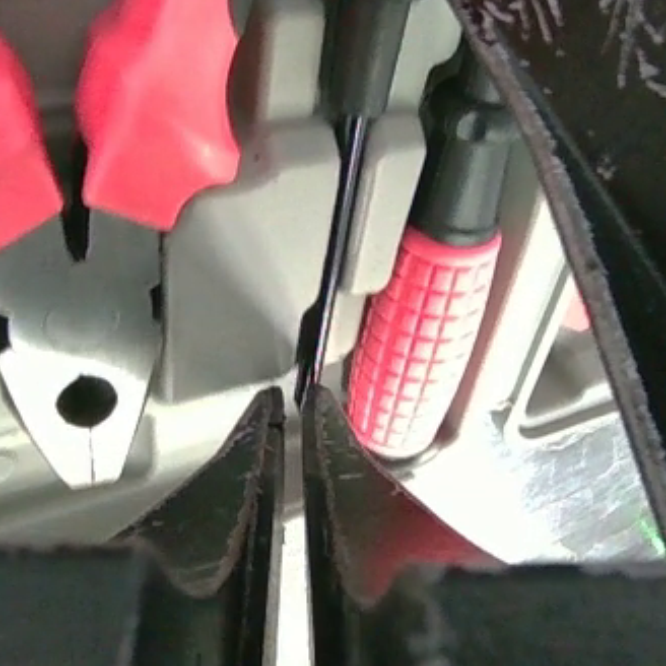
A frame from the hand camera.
(1) In 3D, how far are the fingertips from the red-handled screwdriver at (423,323), in m?
Solution: 0.029
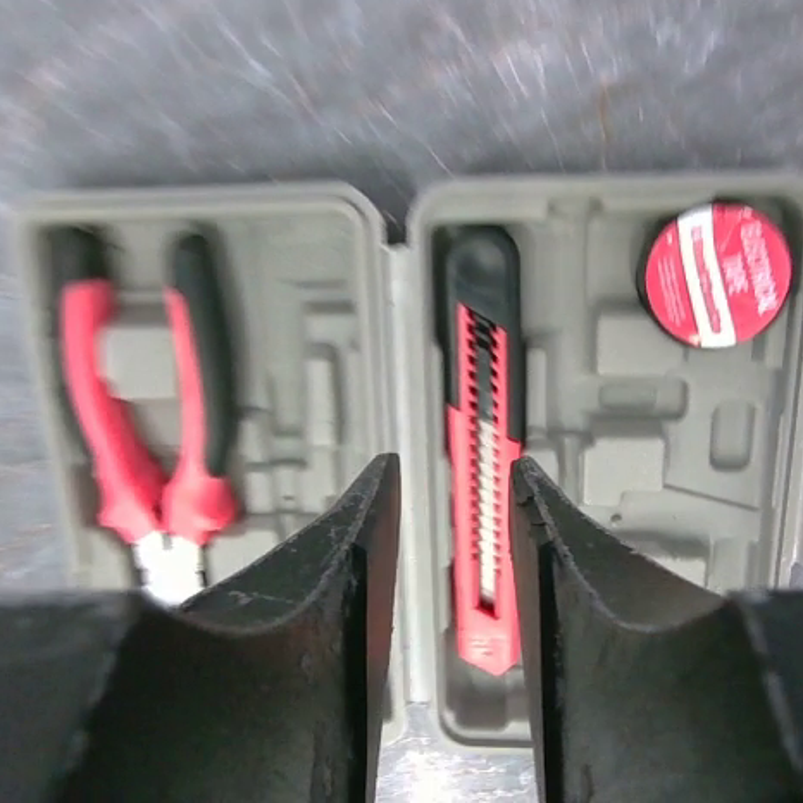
(2) In 3D, how far are the fingertips from the red utility knife at (483,328), in m?
Solution: 0.073
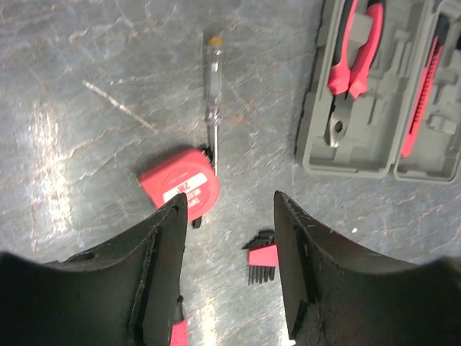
(3) In 3D, how far are the fingertips from the case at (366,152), in m?
Solution: 0.253
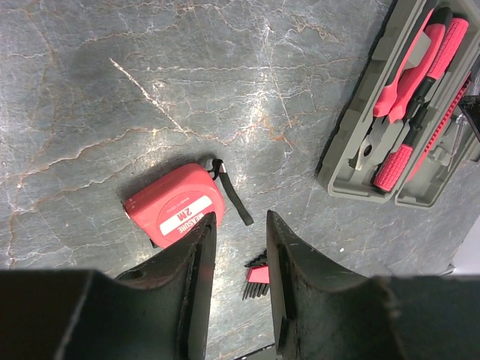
(4) In 3D, how far are the fingertips from the tape measure, in m?
Solution: 0.067
